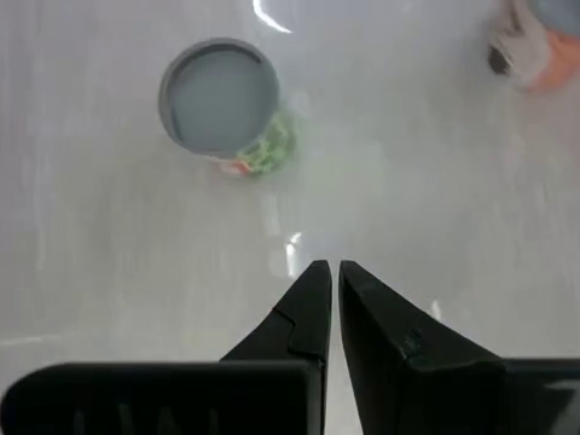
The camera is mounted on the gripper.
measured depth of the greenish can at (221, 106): 21 cm
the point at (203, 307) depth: 25 cm
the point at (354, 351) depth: 9 cm
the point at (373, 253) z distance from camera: 24 cm
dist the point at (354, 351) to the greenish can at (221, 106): 16 cm
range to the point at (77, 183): 27 cm
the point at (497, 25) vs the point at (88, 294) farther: The point at (88, 294)
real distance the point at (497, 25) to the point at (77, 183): 28 cm
